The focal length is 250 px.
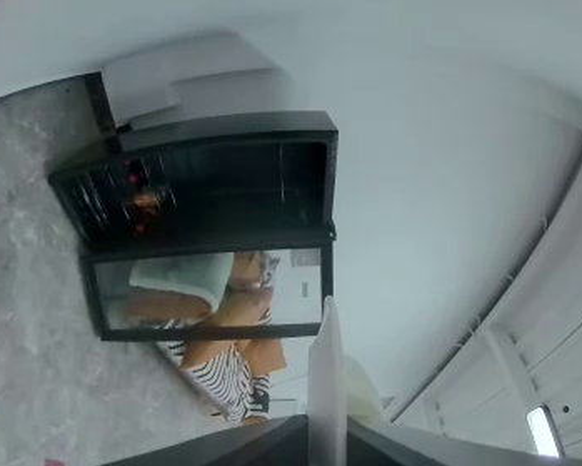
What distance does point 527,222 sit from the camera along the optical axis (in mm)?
1324

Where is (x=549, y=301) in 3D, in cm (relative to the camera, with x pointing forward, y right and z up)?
(127.2, 194.8, -40.5)

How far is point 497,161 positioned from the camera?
3.701ft

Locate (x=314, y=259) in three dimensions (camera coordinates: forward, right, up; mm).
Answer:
(882, 81, -92)

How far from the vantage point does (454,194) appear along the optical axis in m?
1.268

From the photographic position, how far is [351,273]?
1.615 meters

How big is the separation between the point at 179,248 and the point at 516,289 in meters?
2.248

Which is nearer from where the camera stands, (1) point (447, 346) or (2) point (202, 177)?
(2) point (202, 177)

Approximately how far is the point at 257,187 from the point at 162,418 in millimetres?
1465

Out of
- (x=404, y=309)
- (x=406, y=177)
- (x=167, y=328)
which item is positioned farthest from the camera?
(x=404, y=309)

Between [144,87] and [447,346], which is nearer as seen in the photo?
[144,87]

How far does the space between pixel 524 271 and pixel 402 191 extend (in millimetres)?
1242

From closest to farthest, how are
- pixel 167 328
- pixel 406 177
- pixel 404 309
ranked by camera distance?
pixel 167 328, pixel 406 177, pixel 404 309

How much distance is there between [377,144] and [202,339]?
113.6 centimetres

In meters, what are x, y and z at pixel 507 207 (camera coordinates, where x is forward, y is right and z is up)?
(1.279, 1.347, 0.232)

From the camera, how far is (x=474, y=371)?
2.033m

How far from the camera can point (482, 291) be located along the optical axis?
1721 millimetres

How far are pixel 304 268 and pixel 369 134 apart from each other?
0.703m

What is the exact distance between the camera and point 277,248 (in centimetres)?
86.2

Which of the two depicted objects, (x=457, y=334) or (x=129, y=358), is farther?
(x=457, y=334)

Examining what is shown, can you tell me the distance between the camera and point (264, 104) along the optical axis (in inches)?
42.08

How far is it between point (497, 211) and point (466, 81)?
83.2 cm

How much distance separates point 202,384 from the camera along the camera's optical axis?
135.3 centimetres
